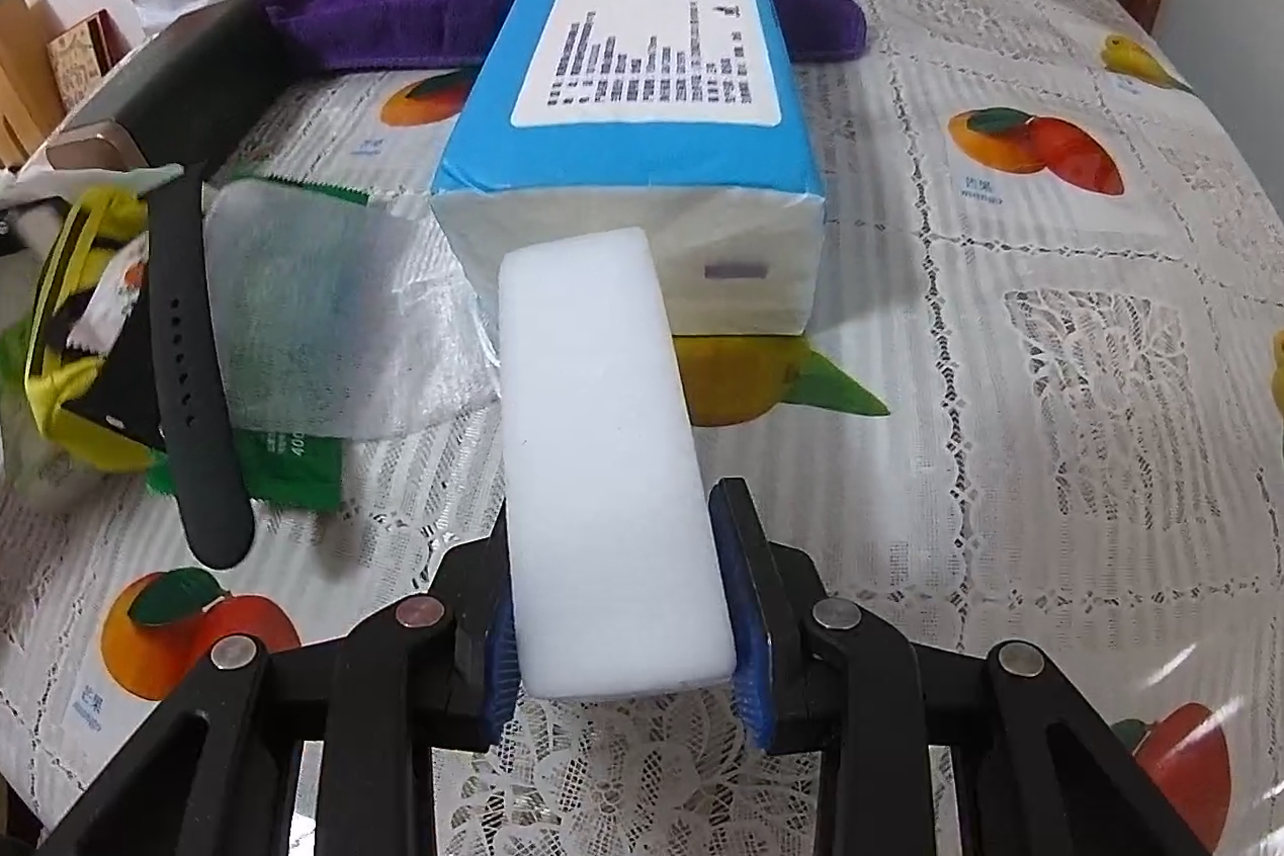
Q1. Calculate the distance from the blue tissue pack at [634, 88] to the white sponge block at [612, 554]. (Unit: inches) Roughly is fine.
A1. 4 in

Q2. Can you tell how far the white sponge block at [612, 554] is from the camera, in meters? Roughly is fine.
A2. 0.08 m

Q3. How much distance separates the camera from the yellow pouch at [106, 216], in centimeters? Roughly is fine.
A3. 15 cm

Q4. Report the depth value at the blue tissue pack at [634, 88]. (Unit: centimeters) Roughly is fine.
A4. 14 cm

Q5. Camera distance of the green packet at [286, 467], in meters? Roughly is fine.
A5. 0.14 m

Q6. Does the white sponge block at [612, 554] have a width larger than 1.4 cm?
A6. yes

